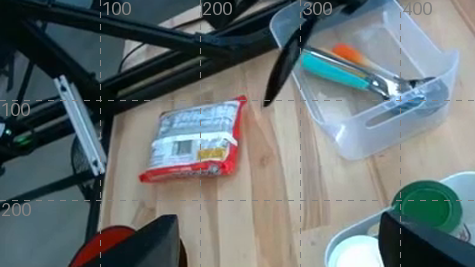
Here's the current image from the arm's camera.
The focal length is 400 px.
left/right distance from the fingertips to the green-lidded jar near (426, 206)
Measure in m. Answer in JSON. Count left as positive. {"left_m": -0.105}
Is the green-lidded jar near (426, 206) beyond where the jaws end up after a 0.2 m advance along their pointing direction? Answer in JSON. {"answer": false}
